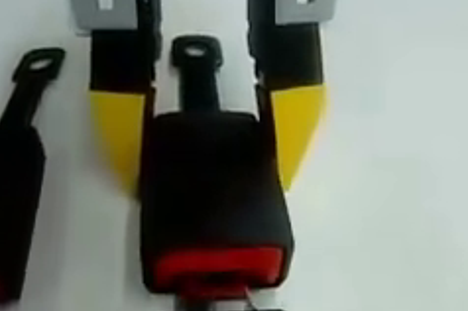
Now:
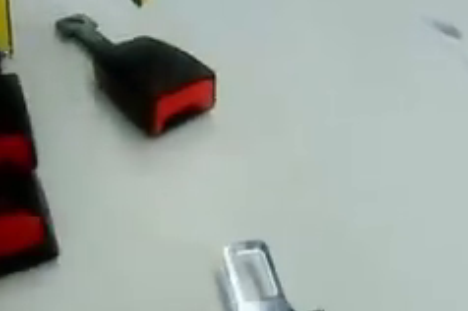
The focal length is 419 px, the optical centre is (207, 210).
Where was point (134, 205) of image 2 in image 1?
out of view
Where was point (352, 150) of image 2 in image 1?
out of view
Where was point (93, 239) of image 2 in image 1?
out of view
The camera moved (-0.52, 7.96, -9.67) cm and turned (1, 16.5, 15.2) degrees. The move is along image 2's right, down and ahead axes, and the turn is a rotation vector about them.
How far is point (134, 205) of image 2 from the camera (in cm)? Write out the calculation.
In image 1: out of view, so can't triangulate
Depth by eye ~ 21.7 cm
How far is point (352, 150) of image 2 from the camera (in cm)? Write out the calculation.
In image 1: out of view, so can't triangulate
Depth by eye ~ 26.7 cm
